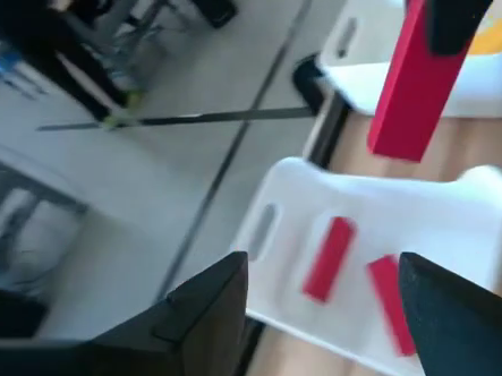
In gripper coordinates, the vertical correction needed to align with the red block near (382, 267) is 94 millimetres down.
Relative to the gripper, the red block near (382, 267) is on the right.
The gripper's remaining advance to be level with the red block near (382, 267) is 170 millimetres.
